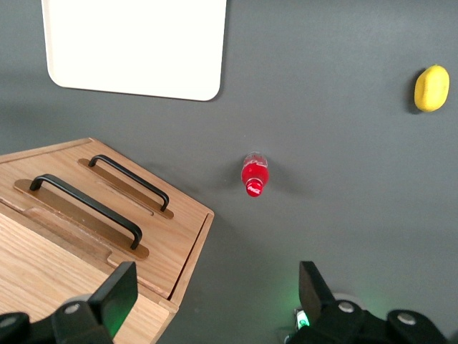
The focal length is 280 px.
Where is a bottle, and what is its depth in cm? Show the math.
Location: (255, 172)
Endpoints: (241, 174), (268, 174)
Size in pixels = 268 - 241 = 27 px
Real size: about 5.2 cm
Depth = focal length * real size / size in pixels = 280 * 5.2 / 27 = 53.9 cm
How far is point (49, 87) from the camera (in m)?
0.613
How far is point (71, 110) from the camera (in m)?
0.625
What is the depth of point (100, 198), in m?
0.454
